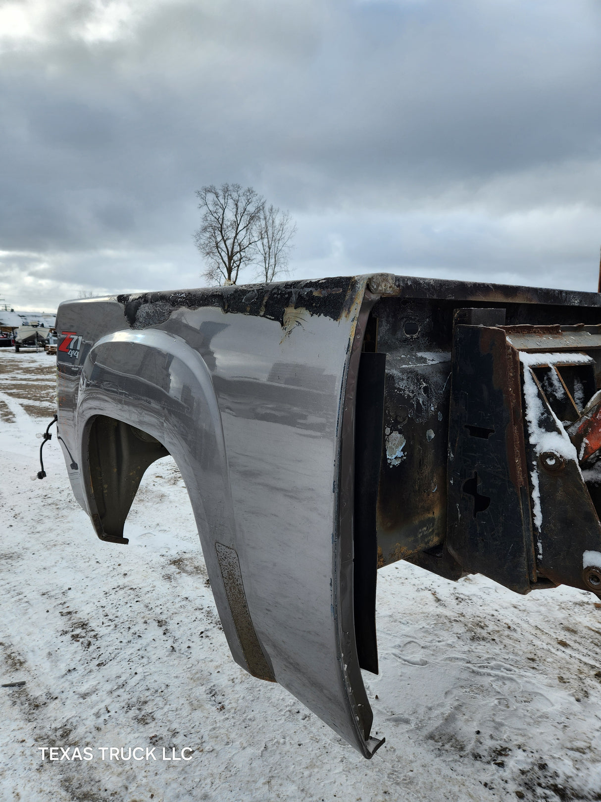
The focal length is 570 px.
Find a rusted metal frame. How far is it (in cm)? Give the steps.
Pixel: (487, 460)
Endpoints: (480, 328), (497, 580)
Apparent span = √((497 - 480)² + (580 - 328)²) = 253 px
Actual span ≈ 49.8 cm
Distance = focal length × actual span / apparent span = 570 × 49.8 / 253 = 112.2 cm
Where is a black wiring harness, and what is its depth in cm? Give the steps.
Pixel: (43, 443)
Endpoints: (37, 478), (54, 415)
Apparent span = √((54 - 37)² + (478 - 415)²) = 65 px
Actual span ≈ 28.1 cm
Distance = focal length × actual span / apparent span = 570 × 28.1 / 65 = 246.4 cm
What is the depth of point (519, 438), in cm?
107.2
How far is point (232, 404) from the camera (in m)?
1.116
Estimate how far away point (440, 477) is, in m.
1.236
